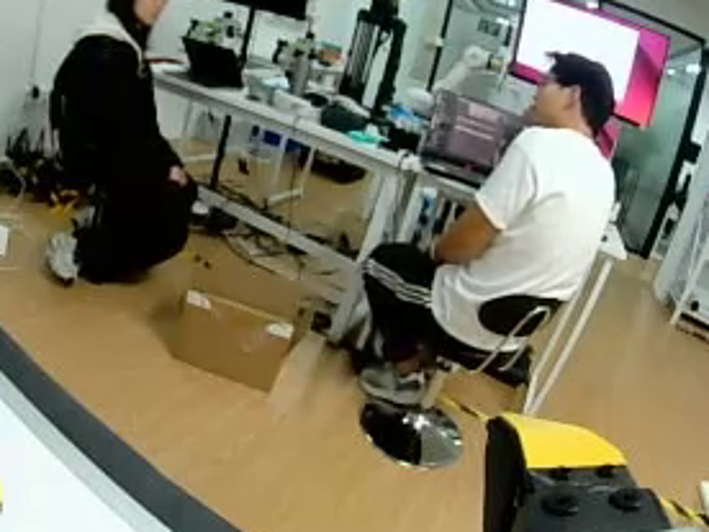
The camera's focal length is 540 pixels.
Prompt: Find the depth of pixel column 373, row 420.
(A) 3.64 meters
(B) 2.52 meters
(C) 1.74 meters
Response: C

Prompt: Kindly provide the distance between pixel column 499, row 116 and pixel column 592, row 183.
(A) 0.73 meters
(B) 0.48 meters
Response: A

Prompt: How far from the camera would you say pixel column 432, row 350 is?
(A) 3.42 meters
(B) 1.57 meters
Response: B

